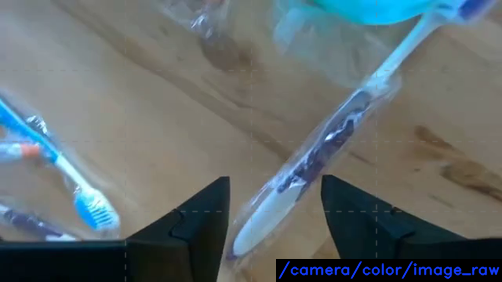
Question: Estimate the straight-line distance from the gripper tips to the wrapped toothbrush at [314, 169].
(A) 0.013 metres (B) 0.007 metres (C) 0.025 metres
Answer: (C)

